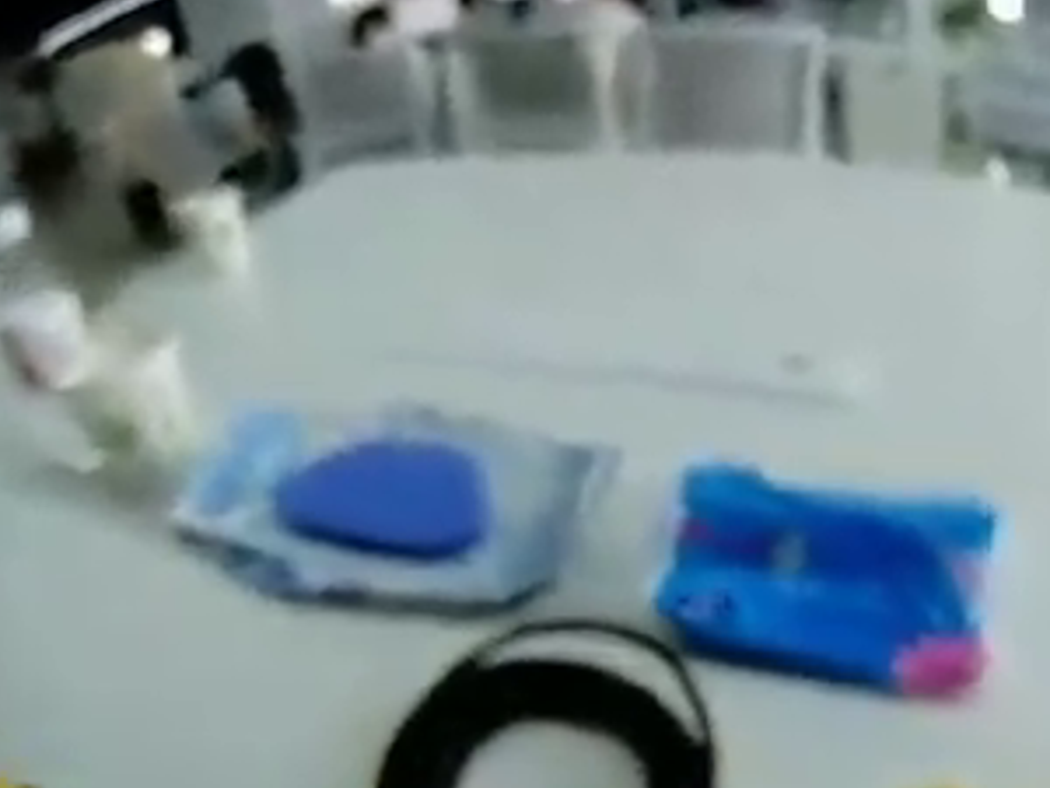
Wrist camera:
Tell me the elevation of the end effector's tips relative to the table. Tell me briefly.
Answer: I'd estimate 9.5 centimetres.
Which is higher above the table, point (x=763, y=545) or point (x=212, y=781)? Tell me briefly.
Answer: Point (x=763, y=545) is higher.
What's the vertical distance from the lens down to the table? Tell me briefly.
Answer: It's 21.5 centimetres up.
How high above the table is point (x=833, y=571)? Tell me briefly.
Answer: It's 1.6 centimetres up.
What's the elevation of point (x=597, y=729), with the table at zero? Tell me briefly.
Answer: Its height is 0.0 centimetres.
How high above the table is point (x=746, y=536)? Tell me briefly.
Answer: It's 2.5 centimetres up.
